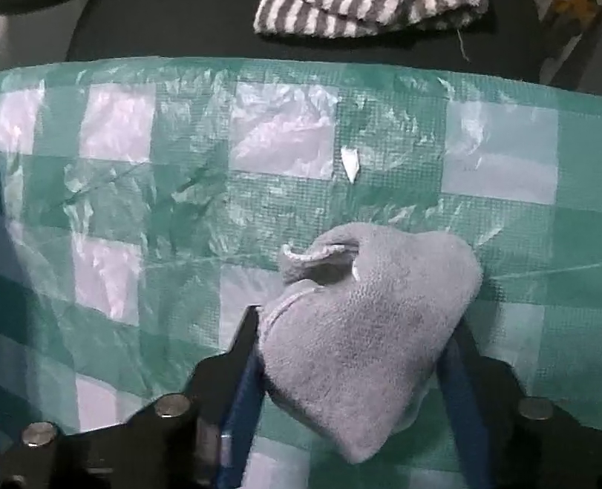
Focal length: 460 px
<question>Checking: how far is the surface at (x=182, y=360) from my camera right now?
a) 10.8 in b) 6.2 in</question>
<answer>b) 6.2 in</answer>
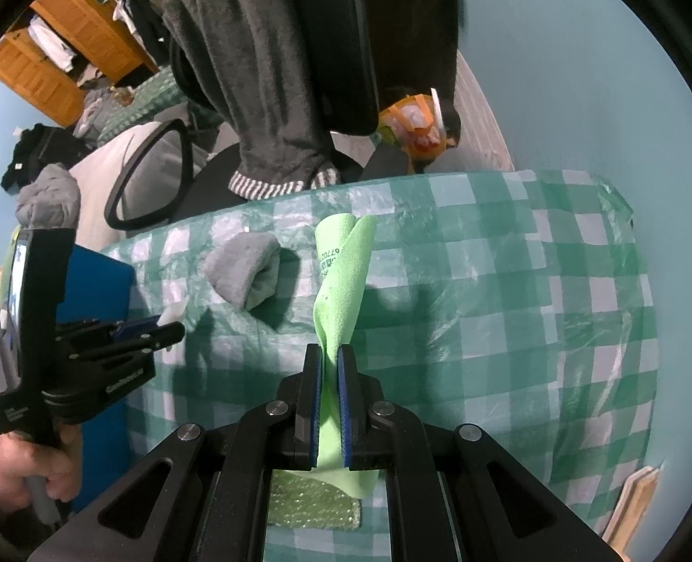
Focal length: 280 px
<question>Checking: how far is the surface at (x=277, y=438) from my camera right now?
a) 1.4 in b) 2.7 in c) 0.7 in</question>
<answer>b) 2.7 in</answer>
